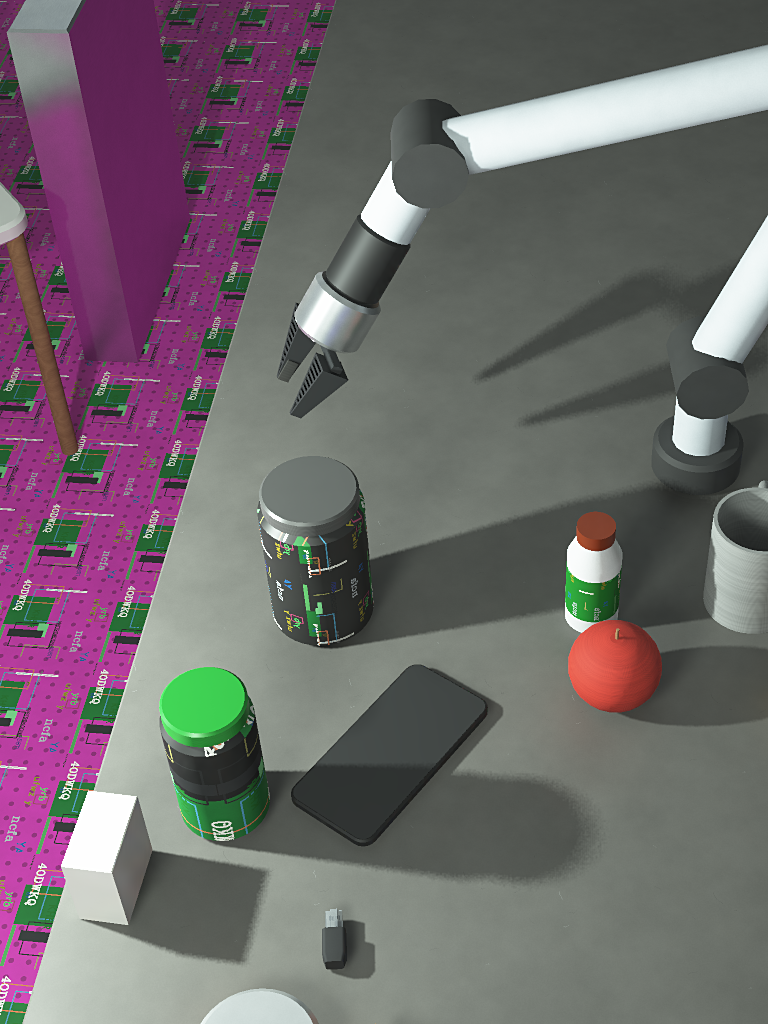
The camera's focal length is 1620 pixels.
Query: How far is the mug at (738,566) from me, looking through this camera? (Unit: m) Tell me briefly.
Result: Roughly 1.25 meters.
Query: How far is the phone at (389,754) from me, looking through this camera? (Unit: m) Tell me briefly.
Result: Roughly 1.22 meters.
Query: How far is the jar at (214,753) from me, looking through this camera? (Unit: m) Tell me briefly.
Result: Roughly 1.11 meters.
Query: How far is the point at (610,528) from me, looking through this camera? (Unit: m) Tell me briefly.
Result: Roughly 1.24 meters.
